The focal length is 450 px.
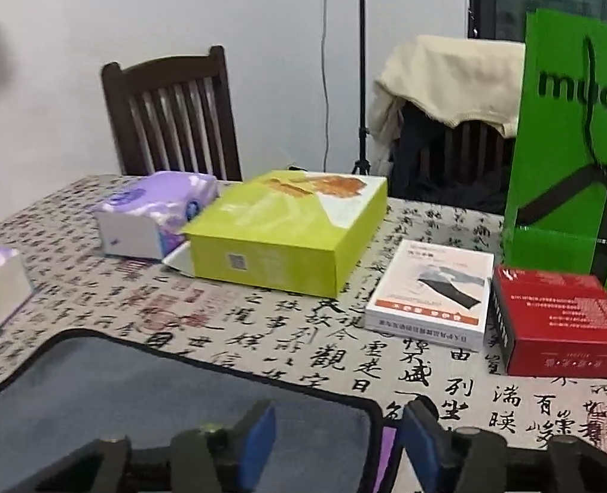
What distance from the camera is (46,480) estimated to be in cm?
6.7

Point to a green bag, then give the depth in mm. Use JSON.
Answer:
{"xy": [602, 150], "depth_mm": 344}

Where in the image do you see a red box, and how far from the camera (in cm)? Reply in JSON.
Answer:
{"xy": [560, 328], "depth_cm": 28.8}

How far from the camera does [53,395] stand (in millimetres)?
274

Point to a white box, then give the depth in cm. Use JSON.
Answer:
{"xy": [431, 295], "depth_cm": 35.8}

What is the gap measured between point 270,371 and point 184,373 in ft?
0.209

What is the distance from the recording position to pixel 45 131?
772 millimetres

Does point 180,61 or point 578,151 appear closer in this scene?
point 578,151

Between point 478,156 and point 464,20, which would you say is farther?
point 464,20

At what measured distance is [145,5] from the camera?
924 millimetres

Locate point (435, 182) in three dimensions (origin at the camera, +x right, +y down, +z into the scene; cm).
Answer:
(39.6, -20.0, 130.2)

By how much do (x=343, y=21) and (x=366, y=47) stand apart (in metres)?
0.138

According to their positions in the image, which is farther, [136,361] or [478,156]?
[478,156]

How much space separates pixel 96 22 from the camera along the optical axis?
2.677 ft

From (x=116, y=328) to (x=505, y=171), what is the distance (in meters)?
1.156

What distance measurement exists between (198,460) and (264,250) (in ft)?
1.081

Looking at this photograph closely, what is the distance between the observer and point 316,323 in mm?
372

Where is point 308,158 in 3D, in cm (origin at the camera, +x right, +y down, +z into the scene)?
(1.8, -35.9, 178.3)

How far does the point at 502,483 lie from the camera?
0.064m

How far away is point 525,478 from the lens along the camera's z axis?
7.6cm
